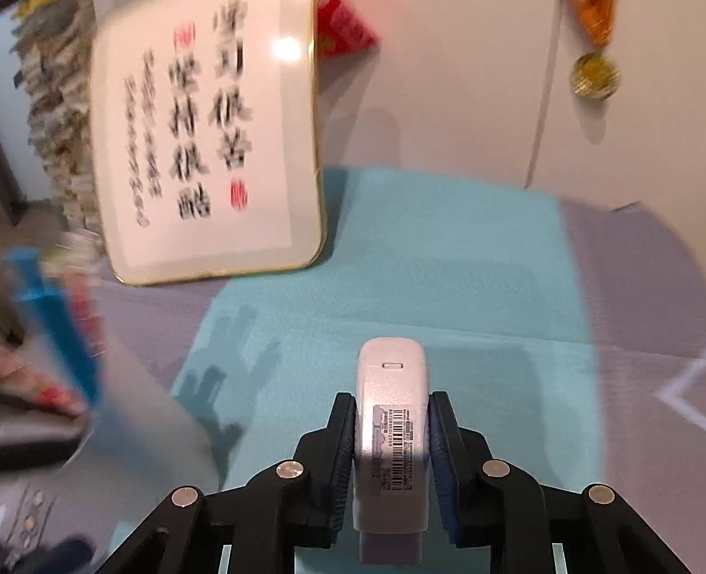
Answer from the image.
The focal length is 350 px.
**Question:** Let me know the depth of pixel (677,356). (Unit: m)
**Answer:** 0.161

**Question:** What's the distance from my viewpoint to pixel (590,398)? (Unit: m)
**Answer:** 0.158

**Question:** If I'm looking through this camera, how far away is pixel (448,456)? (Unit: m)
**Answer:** 0.079

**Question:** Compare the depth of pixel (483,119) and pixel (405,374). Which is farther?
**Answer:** pixel (483,119)

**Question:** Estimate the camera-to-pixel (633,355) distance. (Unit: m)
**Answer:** 0.170

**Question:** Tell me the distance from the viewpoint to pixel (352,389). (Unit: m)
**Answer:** 0.183

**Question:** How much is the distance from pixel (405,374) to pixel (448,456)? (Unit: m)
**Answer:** 0.035

